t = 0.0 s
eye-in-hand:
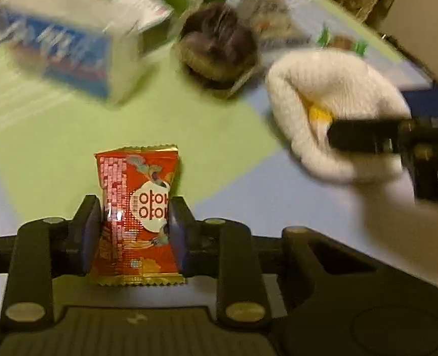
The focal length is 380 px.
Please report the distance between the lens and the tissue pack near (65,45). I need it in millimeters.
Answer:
About 182 mm.
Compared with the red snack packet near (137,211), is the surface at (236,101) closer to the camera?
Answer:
Nope.
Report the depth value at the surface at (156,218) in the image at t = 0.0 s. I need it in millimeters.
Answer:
About 145 mm.
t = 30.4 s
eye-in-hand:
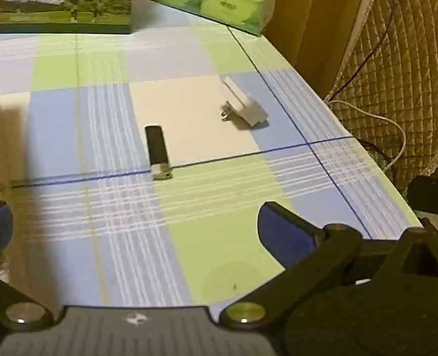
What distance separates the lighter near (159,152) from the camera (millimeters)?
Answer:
About 448 mm.
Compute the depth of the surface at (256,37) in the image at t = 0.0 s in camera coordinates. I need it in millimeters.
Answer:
About 223 mm.
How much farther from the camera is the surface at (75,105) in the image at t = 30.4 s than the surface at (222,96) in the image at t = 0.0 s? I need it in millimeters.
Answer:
247 mm.
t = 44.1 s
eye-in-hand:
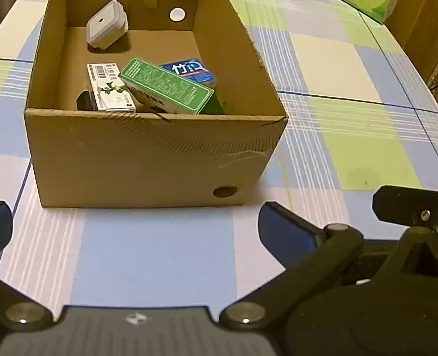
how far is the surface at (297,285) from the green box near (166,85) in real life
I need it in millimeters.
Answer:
About 321 mm.
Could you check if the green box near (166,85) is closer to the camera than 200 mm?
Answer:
Nope.
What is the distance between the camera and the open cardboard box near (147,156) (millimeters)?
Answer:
About 308 mm.
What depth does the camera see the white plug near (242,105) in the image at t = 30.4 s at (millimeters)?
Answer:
About 475 mm.
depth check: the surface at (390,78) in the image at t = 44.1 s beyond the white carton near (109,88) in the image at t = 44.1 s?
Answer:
Yep.
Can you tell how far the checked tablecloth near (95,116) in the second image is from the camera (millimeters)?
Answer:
About 477 mm.
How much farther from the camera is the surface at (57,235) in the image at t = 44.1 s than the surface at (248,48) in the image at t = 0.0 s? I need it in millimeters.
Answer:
115 mm.
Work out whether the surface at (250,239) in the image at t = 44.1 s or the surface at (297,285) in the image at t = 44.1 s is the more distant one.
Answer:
The surface at (250,239) in the image at t = 44.1 s.
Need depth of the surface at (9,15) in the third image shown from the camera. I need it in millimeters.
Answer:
About 519 mm.
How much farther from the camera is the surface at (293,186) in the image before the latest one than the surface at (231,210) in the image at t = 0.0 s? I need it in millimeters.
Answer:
264 mm.
